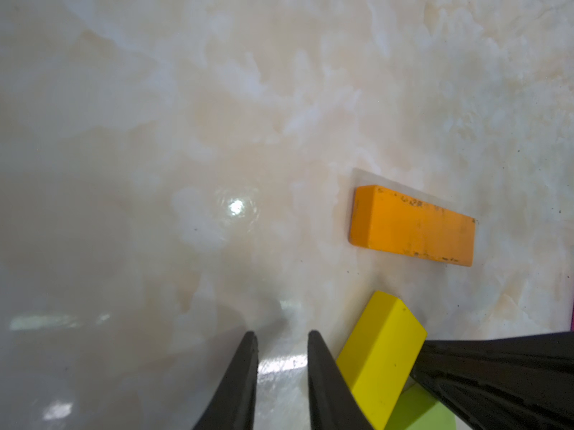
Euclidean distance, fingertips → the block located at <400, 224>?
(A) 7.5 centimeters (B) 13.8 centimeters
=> A
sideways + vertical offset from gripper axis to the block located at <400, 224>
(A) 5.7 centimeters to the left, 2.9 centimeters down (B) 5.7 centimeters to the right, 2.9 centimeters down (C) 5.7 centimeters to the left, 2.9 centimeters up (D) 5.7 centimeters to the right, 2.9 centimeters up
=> D
